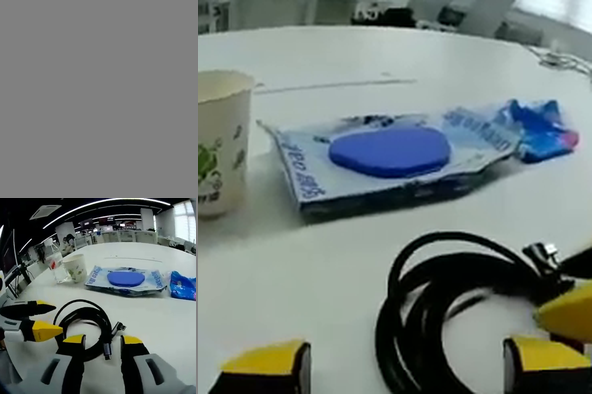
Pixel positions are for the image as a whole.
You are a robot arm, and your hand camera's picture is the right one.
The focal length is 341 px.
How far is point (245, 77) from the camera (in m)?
0.20
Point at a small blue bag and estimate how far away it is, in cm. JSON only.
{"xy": [539, 126], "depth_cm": 39.6}
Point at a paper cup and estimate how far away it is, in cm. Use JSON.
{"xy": [198, 138], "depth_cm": 16.4}
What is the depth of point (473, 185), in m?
0.28
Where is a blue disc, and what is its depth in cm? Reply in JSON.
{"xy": [386, 150], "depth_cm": 28.1}
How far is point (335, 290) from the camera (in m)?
0.17
